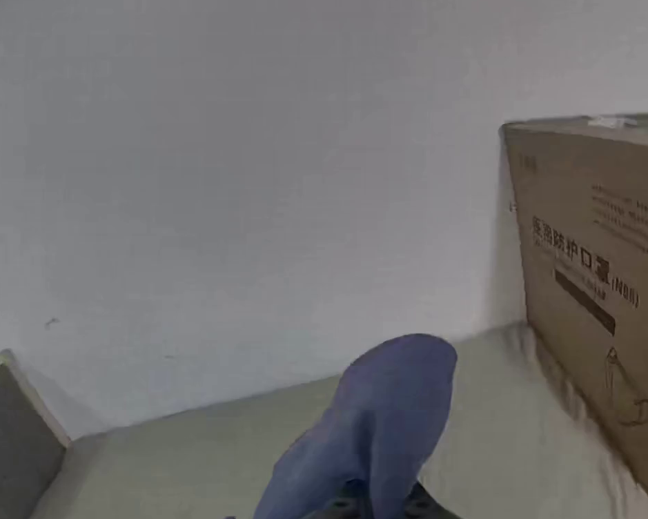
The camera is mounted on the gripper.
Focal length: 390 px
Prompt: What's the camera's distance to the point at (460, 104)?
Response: Seen from the camera, the point at (460, 104) lies at a depth of 74.8 cm.

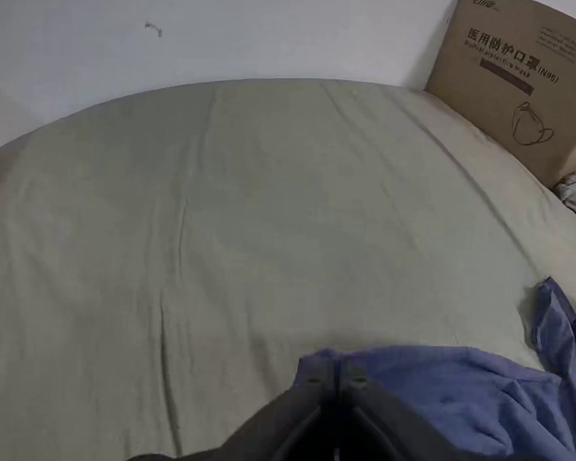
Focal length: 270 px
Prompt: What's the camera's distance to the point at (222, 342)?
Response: Seen from the camera, the point at (222, 342) lies at a depth of 21.4 cm.

